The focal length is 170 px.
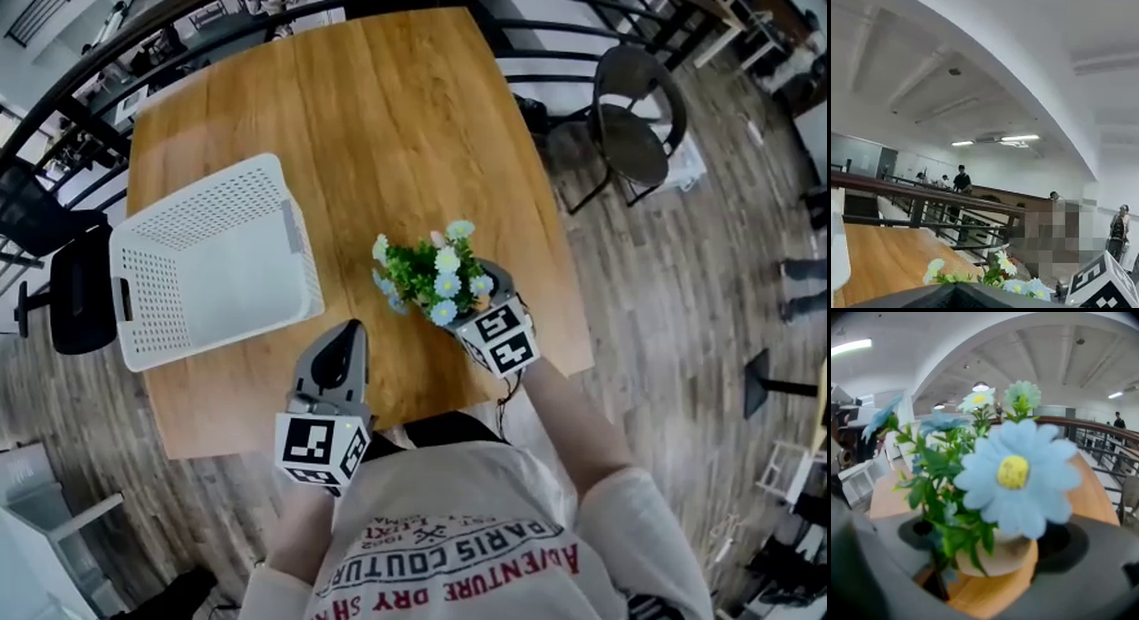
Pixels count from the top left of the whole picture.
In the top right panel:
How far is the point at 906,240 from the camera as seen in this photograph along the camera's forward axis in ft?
2.115

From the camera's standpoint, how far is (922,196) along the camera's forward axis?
3.228 feet

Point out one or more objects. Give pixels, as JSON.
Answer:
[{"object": "flowers", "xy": [985, 275]}]

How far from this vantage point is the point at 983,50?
1.399 meters

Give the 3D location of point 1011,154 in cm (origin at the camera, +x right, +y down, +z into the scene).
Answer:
(93.1, -1.4, 627.1)

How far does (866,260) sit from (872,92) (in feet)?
21.164

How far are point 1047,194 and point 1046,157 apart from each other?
120.8cm

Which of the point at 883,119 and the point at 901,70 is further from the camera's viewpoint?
the point at 883,119

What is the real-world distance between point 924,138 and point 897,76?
2.621 m

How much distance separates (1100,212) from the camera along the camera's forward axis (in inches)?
167.92

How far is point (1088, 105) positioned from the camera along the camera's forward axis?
3.668 m

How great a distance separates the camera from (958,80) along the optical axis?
417.5 centimetres

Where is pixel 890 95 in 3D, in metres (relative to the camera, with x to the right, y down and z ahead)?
(-3.036, -2.109, 5.368)

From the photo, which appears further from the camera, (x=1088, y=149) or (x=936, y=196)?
(x=1088, y=149)

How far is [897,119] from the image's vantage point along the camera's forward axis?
638.1 cm

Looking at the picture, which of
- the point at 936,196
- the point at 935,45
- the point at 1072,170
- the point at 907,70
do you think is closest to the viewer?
the point at 936,196

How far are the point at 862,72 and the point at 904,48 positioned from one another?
5.804ft

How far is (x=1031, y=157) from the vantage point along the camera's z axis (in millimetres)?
5958
